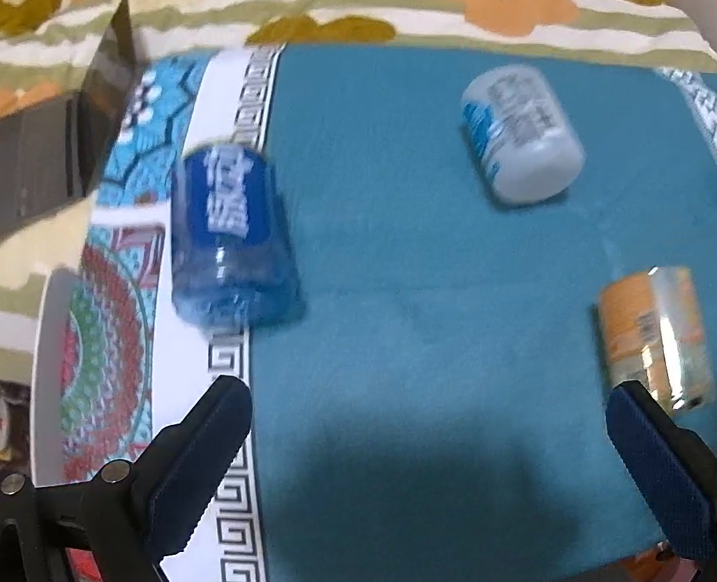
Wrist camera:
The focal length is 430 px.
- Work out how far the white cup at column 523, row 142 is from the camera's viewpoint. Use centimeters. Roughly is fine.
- Roughly 22 centimeters.
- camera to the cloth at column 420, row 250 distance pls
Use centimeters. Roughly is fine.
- The cloth at column 420, row 250 sits about 26 centimeters away.
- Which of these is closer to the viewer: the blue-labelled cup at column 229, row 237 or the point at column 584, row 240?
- The blue-labelled cup at column 229, row 237 is in front.
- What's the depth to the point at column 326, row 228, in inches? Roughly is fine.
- Somewhere near 10 inches.
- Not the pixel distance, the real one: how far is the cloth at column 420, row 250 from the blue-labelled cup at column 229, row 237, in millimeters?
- Around 117 millimeters, point to point.
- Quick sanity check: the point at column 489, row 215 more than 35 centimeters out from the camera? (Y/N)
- N
